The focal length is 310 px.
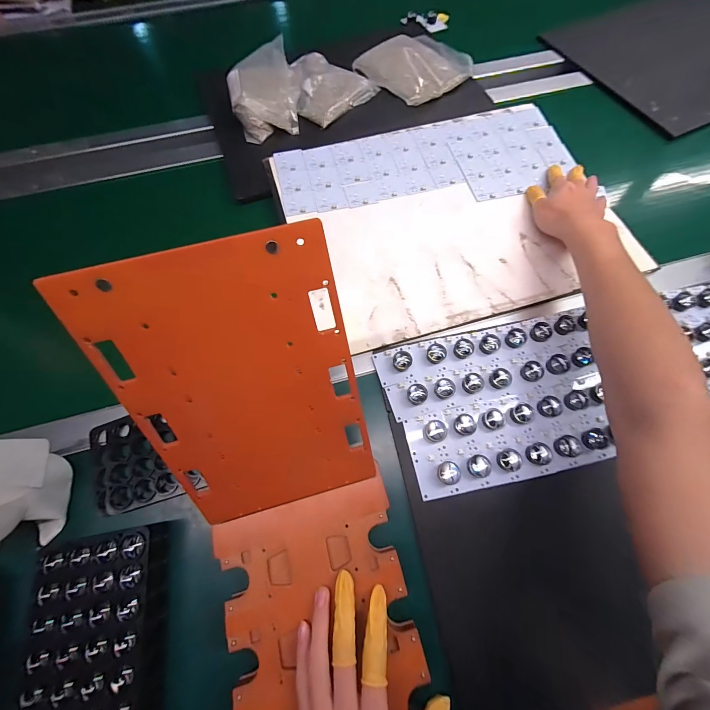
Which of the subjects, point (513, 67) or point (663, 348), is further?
point (513, 67)

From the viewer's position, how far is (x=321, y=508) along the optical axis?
298 millimetres

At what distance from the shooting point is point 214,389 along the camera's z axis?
22.3cm

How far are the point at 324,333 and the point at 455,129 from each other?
0.513m

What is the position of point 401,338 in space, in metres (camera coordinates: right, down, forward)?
(0.060, -0.021, 0.394)

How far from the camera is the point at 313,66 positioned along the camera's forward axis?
0.576 metres

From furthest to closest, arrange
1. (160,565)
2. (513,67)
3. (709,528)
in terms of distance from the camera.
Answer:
1. (513,67)
2. (160,565)
3. (709,528)

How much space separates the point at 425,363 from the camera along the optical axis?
37.8 cm

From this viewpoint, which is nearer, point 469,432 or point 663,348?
point 663,348

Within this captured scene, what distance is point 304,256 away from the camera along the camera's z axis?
188mm

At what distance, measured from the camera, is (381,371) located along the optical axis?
0.377 meters

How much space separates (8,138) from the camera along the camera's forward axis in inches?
29.88

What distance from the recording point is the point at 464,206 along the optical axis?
46.5 centimetres

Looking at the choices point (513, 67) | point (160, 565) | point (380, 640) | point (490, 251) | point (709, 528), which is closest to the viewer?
point (709, 528)

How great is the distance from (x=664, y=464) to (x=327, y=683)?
0.301 m

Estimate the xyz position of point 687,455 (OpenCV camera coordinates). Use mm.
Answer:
(237, 72, 220)

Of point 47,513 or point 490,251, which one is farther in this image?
point 490,251

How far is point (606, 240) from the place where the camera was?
0.335 meters

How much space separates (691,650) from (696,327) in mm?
371

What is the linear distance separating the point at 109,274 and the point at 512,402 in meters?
0.385

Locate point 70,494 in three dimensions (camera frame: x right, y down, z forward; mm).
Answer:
(-306, 150, 330)

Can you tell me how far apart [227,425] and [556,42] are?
96.3 cm

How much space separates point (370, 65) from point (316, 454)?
0.706 metres
